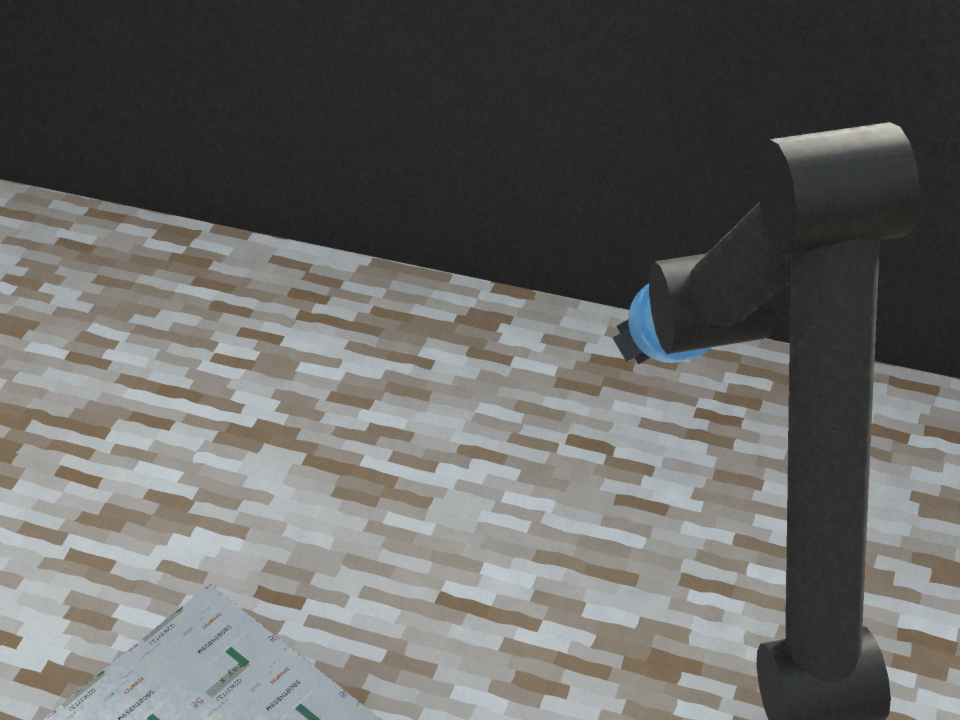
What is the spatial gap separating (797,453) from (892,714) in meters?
0.34

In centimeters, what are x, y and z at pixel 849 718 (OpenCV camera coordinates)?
(21.5, 20.9, 89.4)

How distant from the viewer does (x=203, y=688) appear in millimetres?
1045

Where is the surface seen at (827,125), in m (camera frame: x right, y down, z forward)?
(0.267, -0.180, 1.180)

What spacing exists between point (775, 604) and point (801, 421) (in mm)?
370

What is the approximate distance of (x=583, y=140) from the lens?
1269mm

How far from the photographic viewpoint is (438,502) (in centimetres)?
122.9

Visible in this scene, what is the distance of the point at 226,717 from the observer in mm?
1028

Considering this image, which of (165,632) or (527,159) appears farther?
(527,159)

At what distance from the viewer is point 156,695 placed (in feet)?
3.42

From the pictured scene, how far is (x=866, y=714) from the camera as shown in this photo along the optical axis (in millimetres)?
894

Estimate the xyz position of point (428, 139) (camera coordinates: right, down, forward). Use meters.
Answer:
(-0.044, -0.190, 1.325)

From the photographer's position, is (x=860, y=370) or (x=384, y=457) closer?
(x=860, y=370)

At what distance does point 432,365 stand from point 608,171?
22.8cm

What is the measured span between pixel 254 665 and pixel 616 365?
0.44 metres

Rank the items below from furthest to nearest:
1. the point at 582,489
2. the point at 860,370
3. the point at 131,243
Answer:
the point at 131,243
the point at 582,489
the point at 860,370

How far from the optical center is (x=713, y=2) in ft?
3.74

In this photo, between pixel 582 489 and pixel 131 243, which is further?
pixel 131 243

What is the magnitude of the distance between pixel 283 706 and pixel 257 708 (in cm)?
1.7

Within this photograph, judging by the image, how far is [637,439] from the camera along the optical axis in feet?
4.17

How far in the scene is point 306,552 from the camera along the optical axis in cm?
119.7

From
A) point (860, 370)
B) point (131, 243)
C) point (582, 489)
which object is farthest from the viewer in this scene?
point (131, 243)

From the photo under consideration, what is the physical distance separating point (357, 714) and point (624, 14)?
0.56m
